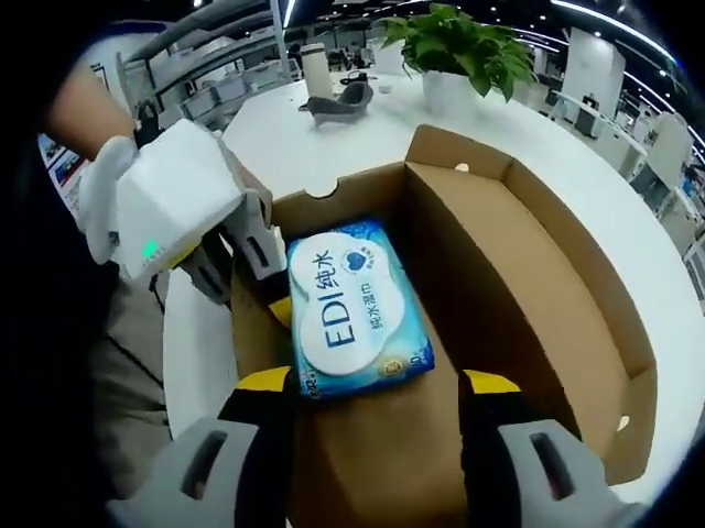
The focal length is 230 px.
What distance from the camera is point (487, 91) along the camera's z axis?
35.9 centimetres

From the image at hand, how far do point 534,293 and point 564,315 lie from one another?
36mm

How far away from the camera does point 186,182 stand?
6.9 centimetres

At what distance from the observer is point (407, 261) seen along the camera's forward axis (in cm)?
23.3

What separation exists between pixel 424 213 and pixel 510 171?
15.9 cm

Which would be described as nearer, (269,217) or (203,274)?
(203,274)

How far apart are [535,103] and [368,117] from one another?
4.648 meters

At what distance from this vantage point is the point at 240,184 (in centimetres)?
11.1

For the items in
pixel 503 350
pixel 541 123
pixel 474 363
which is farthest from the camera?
pixel 541 123

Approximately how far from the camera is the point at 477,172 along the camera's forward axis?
0.738ft

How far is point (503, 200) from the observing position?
20.3 cm

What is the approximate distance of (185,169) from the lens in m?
0.068

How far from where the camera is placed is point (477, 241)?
0.134 m

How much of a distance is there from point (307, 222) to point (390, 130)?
354 millimetres

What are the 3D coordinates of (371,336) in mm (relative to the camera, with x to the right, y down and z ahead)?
(1, 41, 138)

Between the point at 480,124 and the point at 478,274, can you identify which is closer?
the point at 478,274

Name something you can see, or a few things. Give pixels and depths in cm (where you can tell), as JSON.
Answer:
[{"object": "potted green plant", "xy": [457, 50]}, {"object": "white round-edged table", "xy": [331, 132], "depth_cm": 44.1}]

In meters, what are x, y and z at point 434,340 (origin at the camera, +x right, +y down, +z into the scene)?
(0.055, 0.062, 0.189)
